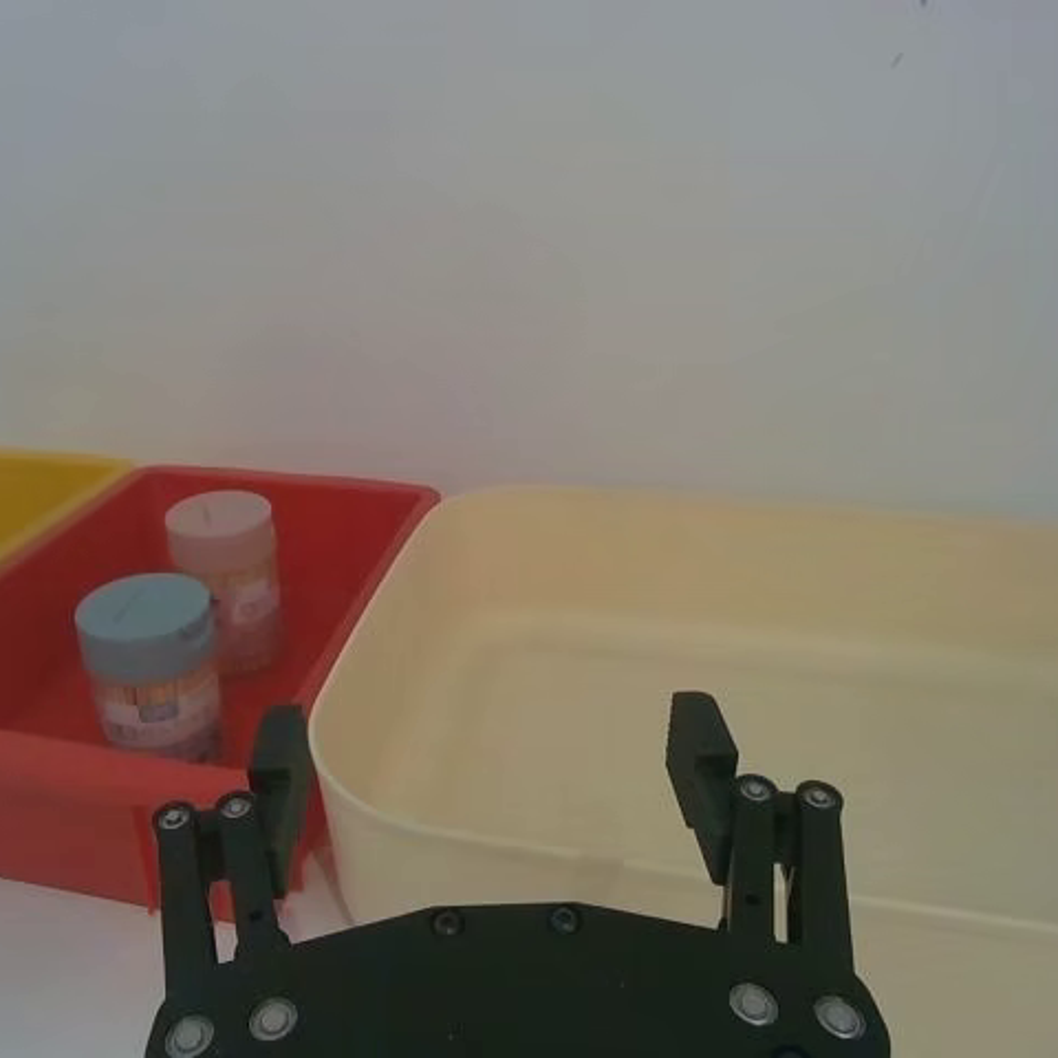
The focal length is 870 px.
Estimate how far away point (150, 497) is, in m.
0.49
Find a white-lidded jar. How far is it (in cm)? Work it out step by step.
Pixel: (219, 530)
Endpoints: (215, 491), (240, 670)
Size in the image = √((240 − 215)² + (670 − 491)²) = 181 px
Physical size ≈ 8.6 cm
Depth = focal length × physical size / size in the image = 870 × 8.6 / 181 = 41.3 cm
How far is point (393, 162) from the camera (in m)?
0.46
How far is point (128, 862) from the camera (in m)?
0.29
